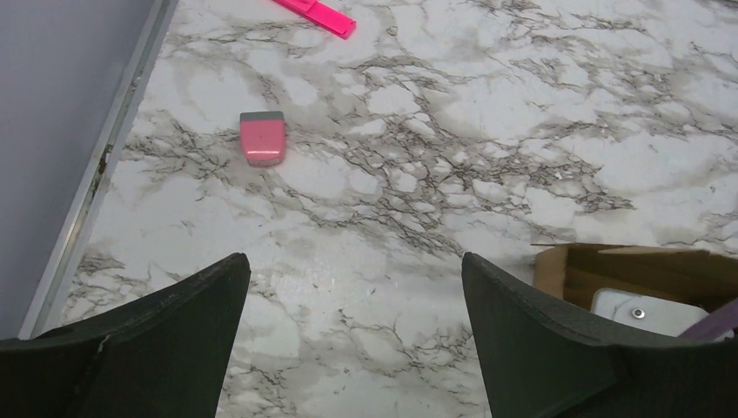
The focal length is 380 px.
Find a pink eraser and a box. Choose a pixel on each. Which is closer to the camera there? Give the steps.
Pink eraser: at (262, 124), depth: about 37.7 cm
Box: at (680, 274), depth: about 33.6 cm
Depths: 33.6 < 37.7
Answer: box
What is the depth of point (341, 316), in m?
0.352
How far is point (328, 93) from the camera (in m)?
0.418
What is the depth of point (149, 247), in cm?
35.4
